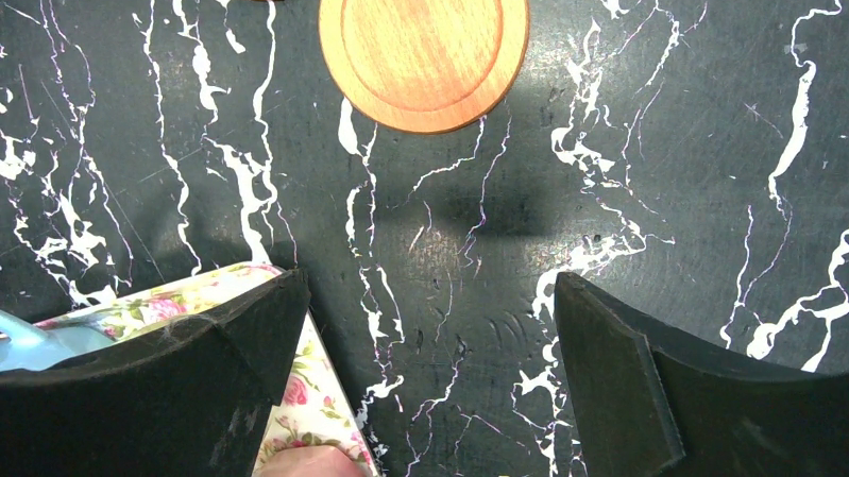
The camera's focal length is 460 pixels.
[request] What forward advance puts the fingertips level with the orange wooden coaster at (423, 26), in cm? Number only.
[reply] 10.9
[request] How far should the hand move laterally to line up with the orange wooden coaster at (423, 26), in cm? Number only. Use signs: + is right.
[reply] -0.3
